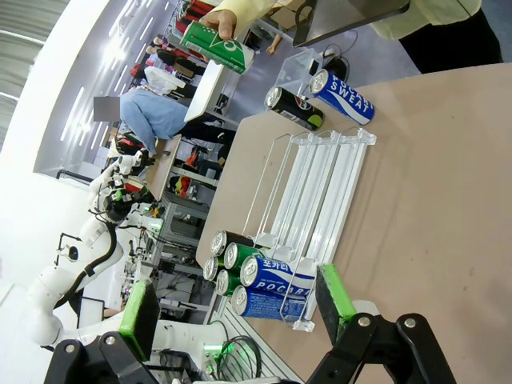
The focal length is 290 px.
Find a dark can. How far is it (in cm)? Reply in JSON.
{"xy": [280, 100], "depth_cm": 59.7}
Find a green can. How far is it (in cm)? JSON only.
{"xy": [228, 282], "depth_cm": 52.6}
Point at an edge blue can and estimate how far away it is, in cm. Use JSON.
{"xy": [330, 88], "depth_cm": 48.7}
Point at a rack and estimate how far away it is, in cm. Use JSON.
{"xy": [308, 200], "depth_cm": 61.5}
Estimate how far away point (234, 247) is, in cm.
54.7
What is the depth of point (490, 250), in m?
0.272
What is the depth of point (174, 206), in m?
2.543
